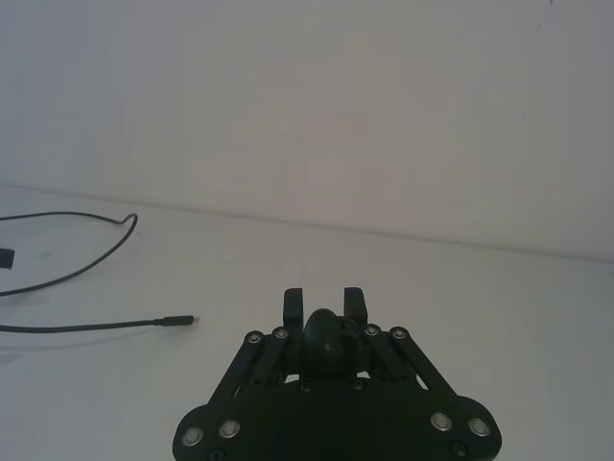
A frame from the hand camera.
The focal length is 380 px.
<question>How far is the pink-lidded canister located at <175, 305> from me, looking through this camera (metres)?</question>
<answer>No pink-lidded canister visible</answer>
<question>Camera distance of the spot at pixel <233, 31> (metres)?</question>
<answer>0.547 m</answer>
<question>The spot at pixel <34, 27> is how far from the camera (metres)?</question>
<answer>0.596 m</answer>
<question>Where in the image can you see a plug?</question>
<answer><177, 322></answer>
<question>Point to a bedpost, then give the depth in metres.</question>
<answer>Can't see any bedpost</answer>
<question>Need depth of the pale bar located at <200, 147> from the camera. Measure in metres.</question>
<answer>Not in the image</answer>
